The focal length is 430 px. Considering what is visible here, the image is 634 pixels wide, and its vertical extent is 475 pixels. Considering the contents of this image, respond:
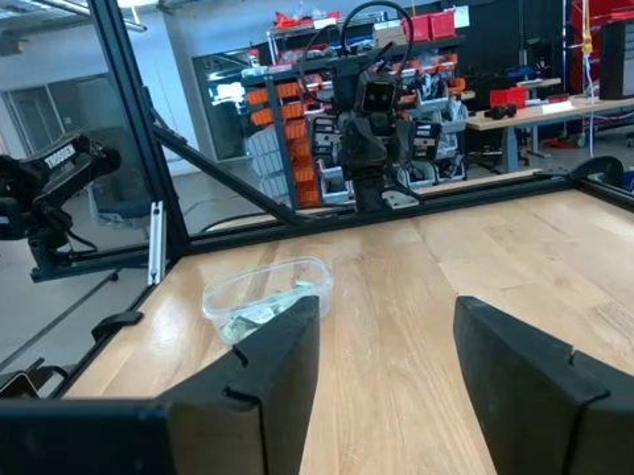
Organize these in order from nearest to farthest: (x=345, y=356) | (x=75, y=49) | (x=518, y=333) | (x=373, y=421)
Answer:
1. (x=518, y=333)
2. (x=373, y=421)
3. (x=345, y=356)
4. (x=75, y=49)

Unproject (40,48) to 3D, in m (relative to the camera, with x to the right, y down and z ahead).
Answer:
(-2.854, -1.960, 4.582)

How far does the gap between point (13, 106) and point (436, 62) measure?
4.622 meters

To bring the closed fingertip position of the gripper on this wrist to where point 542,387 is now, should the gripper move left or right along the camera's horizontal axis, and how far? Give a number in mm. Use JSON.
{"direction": "right", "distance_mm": 18}

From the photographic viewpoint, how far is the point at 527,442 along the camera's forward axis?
70 mm

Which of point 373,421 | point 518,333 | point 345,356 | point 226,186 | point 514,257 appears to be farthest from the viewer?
point 226,186

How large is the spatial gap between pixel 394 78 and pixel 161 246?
45.3cm

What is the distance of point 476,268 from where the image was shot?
0.523 m

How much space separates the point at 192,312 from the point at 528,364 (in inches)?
21.21

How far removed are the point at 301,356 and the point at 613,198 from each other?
72.0 cm

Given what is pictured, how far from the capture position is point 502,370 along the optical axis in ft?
0.254

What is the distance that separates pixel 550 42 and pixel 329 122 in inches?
190.83

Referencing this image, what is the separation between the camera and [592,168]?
0.714 m

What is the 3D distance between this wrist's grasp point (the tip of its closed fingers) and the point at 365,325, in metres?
0.352

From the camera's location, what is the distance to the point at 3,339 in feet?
8.105

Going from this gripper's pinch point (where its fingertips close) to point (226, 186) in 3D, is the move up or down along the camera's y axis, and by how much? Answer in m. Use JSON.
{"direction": "up", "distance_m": 0.107}

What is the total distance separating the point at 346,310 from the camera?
0.489 m

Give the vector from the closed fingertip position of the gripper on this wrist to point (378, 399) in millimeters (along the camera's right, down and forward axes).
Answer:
(32, 112, 234)

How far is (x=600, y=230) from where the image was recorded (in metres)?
0.553

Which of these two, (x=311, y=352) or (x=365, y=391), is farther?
(x=365, y=391)

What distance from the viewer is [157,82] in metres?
4.805

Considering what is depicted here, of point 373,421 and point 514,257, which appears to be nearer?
point 373,421

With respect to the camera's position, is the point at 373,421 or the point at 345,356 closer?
the point at 373,421

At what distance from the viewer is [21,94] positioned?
466.5 cm

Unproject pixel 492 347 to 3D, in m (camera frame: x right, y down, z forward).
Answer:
(0.034, 0.022, 0.081)

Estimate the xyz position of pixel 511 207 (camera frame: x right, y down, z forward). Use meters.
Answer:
(0.332, -0.050, 0.705)

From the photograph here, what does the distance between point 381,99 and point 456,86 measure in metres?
1.790
